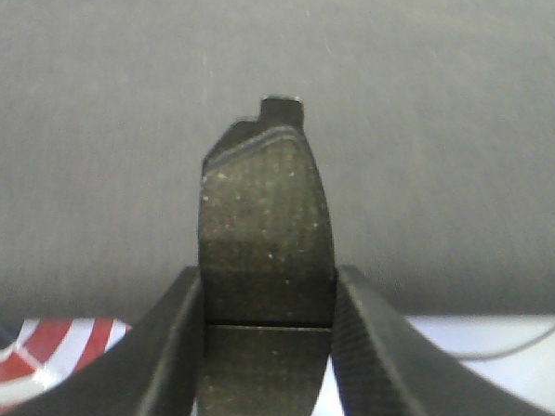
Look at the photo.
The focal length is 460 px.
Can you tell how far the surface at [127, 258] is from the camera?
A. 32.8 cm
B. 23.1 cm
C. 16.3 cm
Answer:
A. 32.8 cm
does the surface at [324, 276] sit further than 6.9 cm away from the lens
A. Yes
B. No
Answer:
A. Yes
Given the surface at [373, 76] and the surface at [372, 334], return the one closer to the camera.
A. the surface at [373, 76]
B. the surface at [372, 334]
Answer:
B. the surface at [372, 334]
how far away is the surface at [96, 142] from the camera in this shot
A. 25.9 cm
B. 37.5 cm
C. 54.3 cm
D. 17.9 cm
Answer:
B. 37.5 cm
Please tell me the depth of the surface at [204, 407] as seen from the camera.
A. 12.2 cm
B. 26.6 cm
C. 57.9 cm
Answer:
A. 12.2 cm
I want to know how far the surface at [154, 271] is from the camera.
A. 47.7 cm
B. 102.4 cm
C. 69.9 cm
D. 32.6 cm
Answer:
D. 32.6 cm
